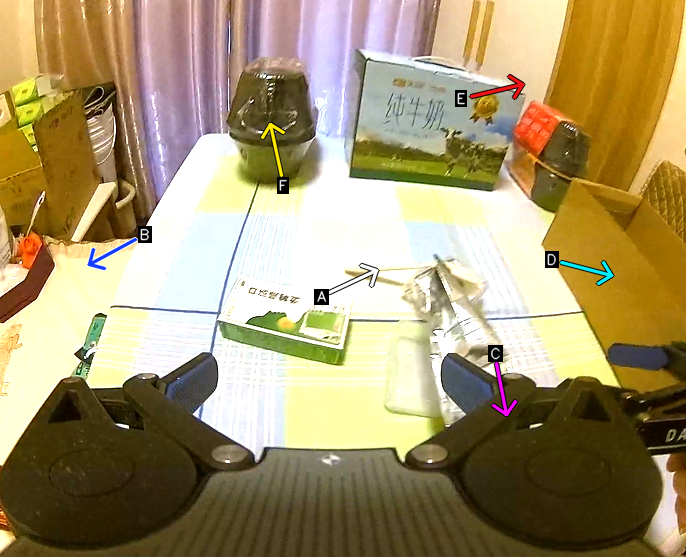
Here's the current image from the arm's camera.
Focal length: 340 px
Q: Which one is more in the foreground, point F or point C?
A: Point C.
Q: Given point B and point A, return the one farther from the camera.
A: Point B.
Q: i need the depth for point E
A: 0.681 metres.
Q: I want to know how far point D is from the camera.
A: 0.332 metres.
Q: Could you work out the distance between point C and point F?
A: 0.436 metres.
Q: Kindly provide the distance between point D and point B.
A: 1.032 metres.
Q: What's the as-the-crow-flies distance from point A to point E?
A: 0.702 metres.
